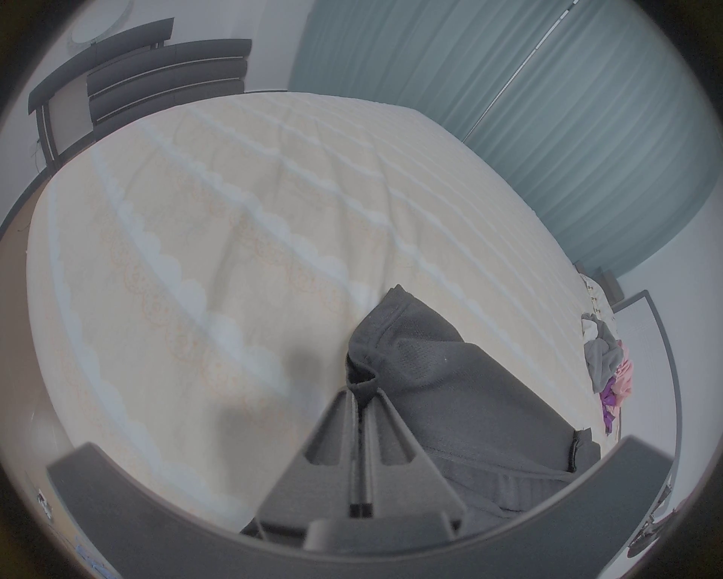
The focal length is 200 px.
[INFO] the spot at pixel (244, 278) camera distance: 10.9 cm.
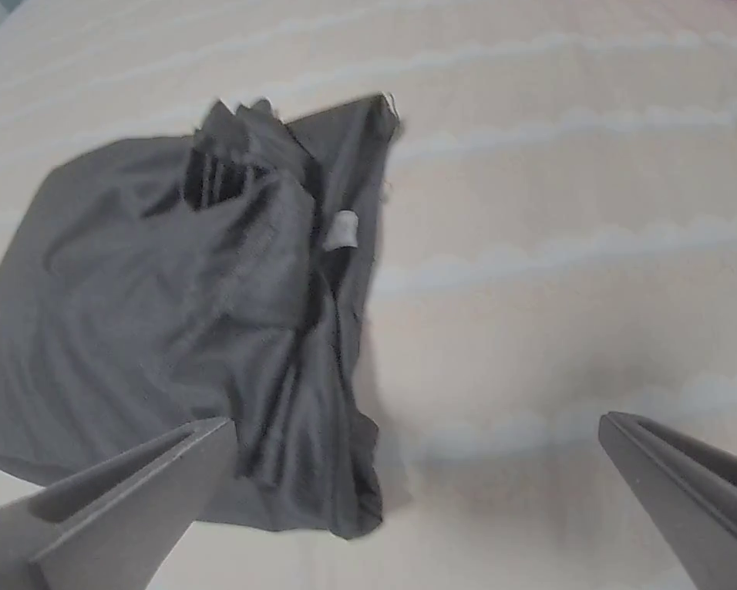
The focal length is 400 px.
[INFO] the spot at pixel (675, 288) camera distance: 15.4 cm.
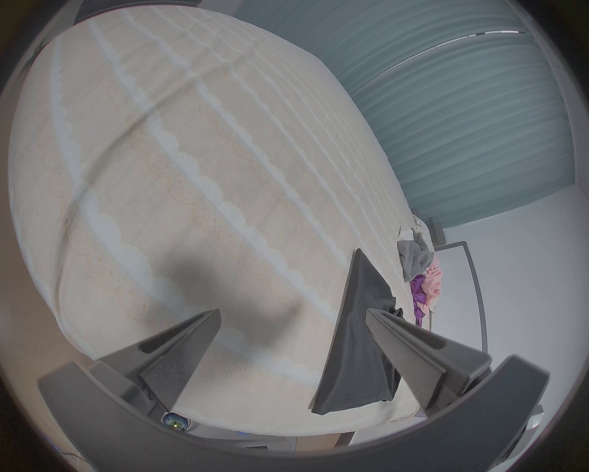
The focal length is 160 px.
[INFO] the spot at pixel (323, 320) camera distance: 17.0 cm.
